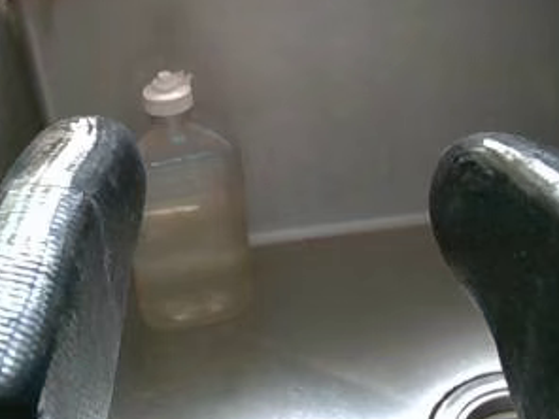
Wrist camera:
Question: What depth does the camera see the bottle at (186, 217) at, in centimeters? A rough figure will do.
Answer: 49 cm

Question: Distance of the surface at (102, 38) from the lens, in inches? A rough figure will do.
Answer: 19 in

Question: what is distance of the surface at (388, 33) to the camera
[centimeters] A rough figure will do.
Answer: 51 cm

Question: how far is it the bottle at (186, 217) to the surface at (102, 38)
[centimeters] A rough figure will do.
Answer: 13 cm

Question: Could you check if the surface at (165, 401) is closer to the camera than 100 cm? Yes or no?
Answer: Yes

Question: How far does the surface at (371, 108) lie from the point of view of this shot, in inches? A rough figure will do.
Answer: 21 in

